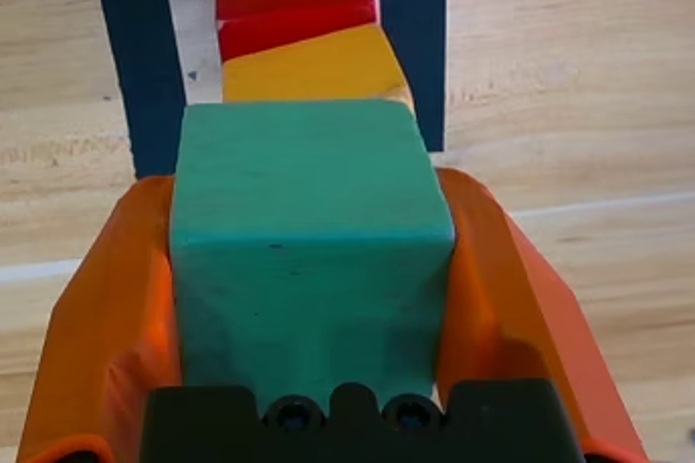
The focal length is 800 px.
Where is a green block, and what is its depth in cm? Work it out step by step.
Location: (314, 231)
Edges: (172, 255), (449, 255)
Span in pixels = 449 - 172 = 277 px
True span: about 4.0 cm
Depth = focal length * true span / span in pixels = 800 * 4.0 / 277 = 11.6 cm
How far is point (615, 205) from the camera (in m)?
0.276
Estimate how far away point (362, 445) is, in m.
0.074
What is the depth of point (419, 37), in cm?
24.3
